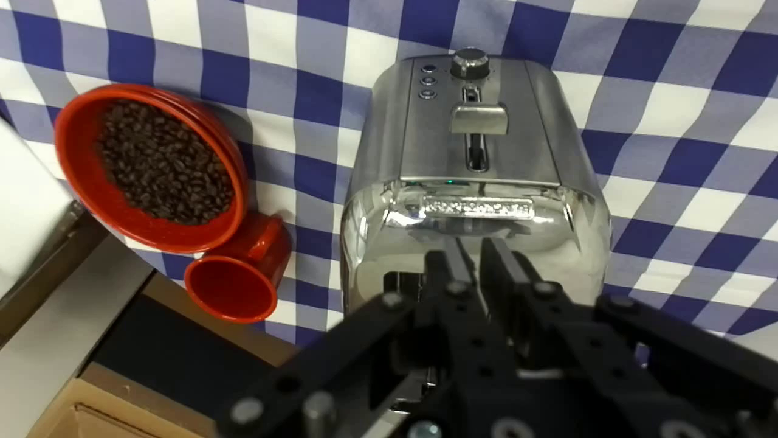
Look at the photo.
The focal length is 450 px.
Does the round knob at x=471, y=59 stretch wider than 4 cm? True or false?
false
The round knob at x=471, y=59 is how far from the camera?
30 cm
